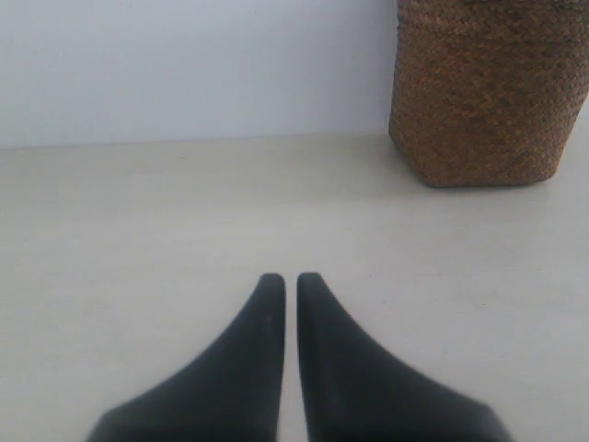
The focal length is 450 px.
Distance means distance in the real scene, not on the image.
distance from pixel x=576, y=58 to pixel x=550, y=54 is roughly 28 mm
The segment joining pixel x=129, y=370 and pixel x=524, y=93 has a length of 424 mm.
The camera is separated from pixel x=154, y=153 by 622 mm.
The range from the camera to pixel x=576, y=58 is 425 mm.
